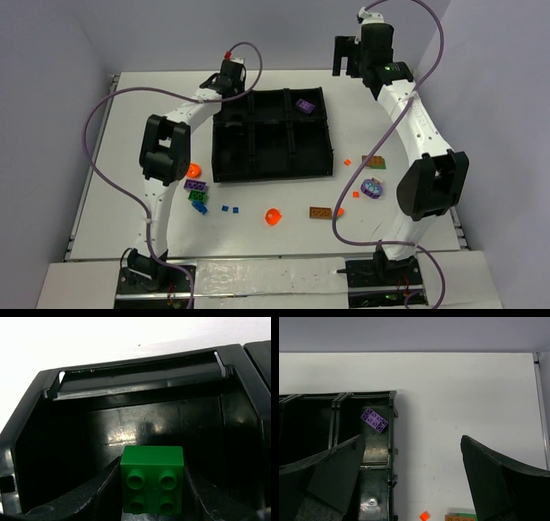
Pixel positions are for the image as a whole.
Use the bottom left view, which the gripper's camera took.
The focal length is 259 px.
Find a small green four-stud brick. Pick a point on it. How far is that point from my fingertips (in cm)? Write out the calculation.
Where the fingertips would meet: at (153, 461), depth ≈ 14.9 cm
Small green four-stud brick: at (152, 479), depth ≈ 13.1 cm
Ahead = object depth − fingertip depth = 13.1 − 14.9 = -1.8 cm
Right of the fingertips ≈ 0.0 cm
Down from the fingertips ≈ 0.7 cm
Straight-line distance = √(ahead² + right² + down²) = √((-1.8)² + 0.0² + 0.7²) = 1.9 cm
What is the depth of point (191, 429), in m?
0.177
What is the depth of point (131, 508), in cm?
13.7
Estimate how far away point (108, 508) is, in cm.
10.1
